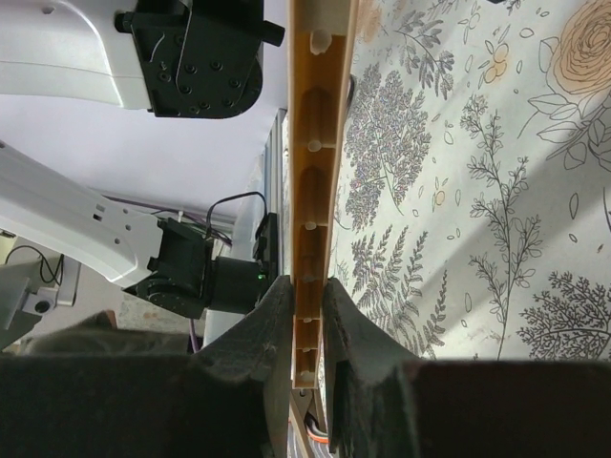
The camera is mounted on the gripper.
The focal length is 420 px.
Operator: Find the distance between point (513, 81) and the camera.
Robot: Point (513, 81) appears at a camera distance of 18.0 cm.
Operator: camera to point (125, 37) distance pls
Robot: Point (125, 37) is at a depth of 21.0 cm.
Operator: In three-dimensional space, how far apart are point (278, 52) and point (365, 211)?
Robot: distance from point (278, 52) to point (365, 211) is roughly 36.1 cm
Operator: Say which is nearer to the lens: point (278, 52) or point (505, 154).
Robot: Out of point (278, 52) and point (505, 154), closest to the camera is point (505, 154).
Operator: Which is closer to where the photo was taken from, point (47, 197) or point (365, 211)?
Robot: Between point (47, 197) and point (365, 211), the lens is nearest to point (365, 211).
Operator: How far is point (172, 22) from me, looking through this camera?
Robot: Looking through the camera, point (172, 22) is about 20.6 cm away.
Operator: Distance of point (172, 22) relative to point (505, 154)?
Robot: The real-world distance between point (505, 154) and point (172, 22) is approximately 17.0 cm.
